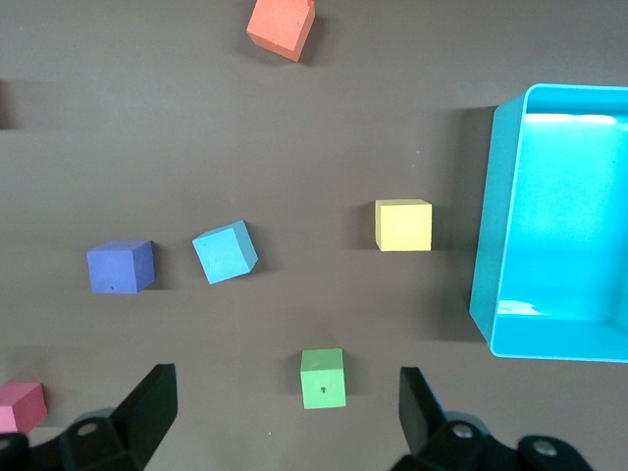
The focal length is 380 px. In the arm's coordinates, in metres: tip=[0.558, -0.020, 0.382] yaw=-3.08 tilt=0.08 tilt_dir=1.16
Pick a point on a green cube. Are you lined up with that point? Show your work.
Green cube: at (323, 377)
Spot straight below the gripper: (315, 229)
Error right in the image ≈ 0.010 m
Error up in the image ≈ -0.201 m
Image right, in the arm's axes = (cos(yaw), sin(yaw)) = (cos(-3.08), sin(-3.08)) = (-0.998, -0.062)
Image up, in the arm's axes = (-sin(yaw), cos(yaw)) = (0.062, -0.998)
Move = error right · image right + error up · image up = 0.010 · (-0.998, -0.062) + (-0.201) · (0.062, -0.998) = (-0.022, 0.200) m
New position = tip + move = (0.558, -0.020) + (-0.022, 0.200) = (0.536, 0.180) m
Length of the move = √((-0.022)² + 0.200²) = 0.201 m
Lined up (within 0.02 m)? 0.201 ≥ 0.02, so no
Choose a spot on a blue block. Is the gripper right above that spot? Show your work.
Blue block: at (224, 251)
Spot straight below the gripper: (315, 229)
Error right in the image ≈ -0.117 m
Error up in the image ≈ -0.019 m
Image right, in the arm's axes = (cos(yaw), sin(yaw)) = (cos(-3.08), sin(-3.08)) = (-0.998, -0.062)
Image up, in the arm's axes = (-sin(yaw), cos(yaw)) = (0.062, -0.998)
Move = error right · image right + error up · image up = -0.117 · (-0.998, -0.062) + (-0.019) · (0.062, -0.998) = (0.116, 0.026) m
New position = tip + move = (0.558, -0.020) + (0.116, 0.026) = (0.674, 0.006) m
Length of the move = √(0.116² + 0.026²) = 0.119 m
Lined up (within 0.02 m)? 0.119 ≥ 0.02, so no
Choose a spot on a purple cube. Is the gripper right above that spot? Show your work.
Purple cube: at (121, 266)
Spot straight below the gripper: (315, 229)
Error right in the image ≈ -0.258 m
Error up in the image ≈ -0.039 m
Image right, in the arm's axes = (cos(yaw), sin(yaw)) = (cos(-3.08), sin(-3.08)) = (-0.998, -0.062)
Image up, in the arm's axes = (-sin(yaw), cos(yaw)) = (0.062, -0.998)
Move = error right · image right + error up · image up = -0.258 · (-0.998, -0.062) + (-0.039) · (0.062, -0.998) = (0.255, 0.055) m
New position = tip + move = (0.558, -0.020) + (0.255, 0.055) = (0.813, 0.035) m
Length of the move = √(0.255² + 0.055²) = 0.261 m
Lined up (within 0.02 m)? 0.261 ≥ 0.02, so no
